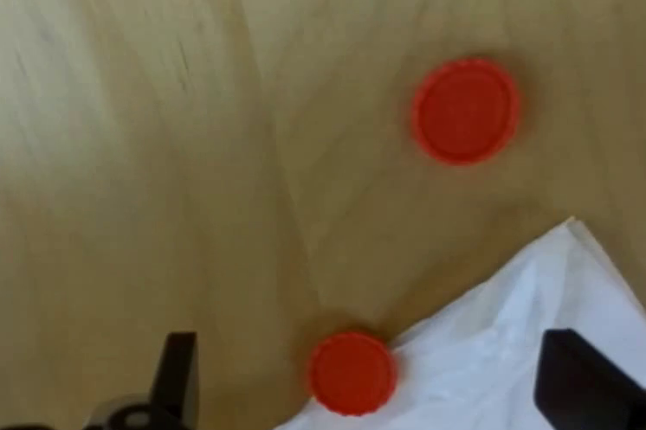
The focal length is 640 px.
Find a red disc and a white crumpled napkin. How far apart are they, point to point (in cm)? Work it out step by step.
Red disc: pixel (352, 373), depth ≈ 22.7 cm
White crumpled napkin: pixel (500, 416), depth ≈ 23.7 cm
Offset in the image plane ≈ 6.0 cm
Depth offset = 23.7 - 22.7 = 1.0 cm
Straight-line distance = √(offset in the image plane² + depth offset²) = √(6.0² + 1.0²) = 6.1 cm
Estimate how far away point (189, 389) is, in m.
0.13
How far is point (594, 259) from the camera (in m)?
0.21
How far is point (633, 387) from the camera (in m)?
0.13
